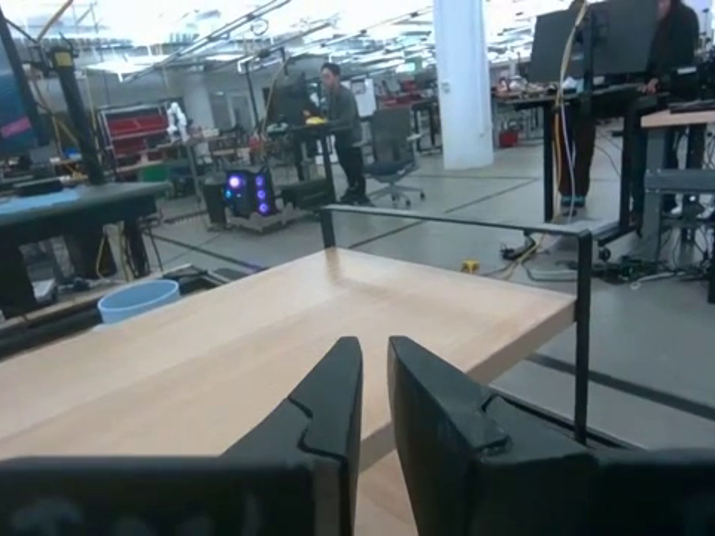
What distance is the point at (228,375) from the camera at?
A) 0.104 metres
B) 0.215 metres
B)
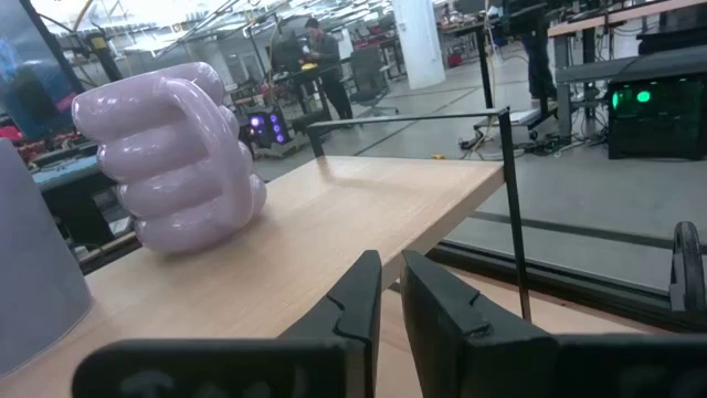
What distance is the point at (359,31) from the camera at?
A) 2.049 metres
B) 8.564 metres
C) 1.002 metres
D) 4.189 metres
D)
